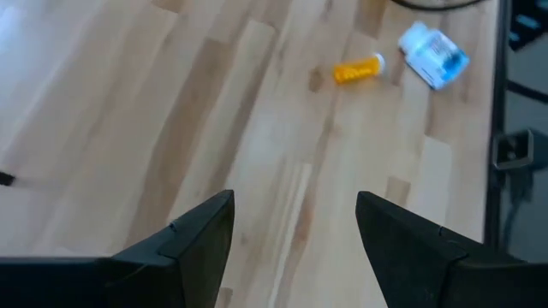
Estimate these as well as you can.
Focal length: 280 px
<question>If the robot finishes with the orange white-capped bottle at pixel 348,72 and moves on to the white bottle at pixel 437,59, is its sideways motion in the image to the right or left?</question>
<answer>right</answer>
<question>Which side of the white bottle at pixel 437,59 do I put my fingers on to slide it farther from the gripper, right or left, in the camera view?</question>
<answer>left</answer>
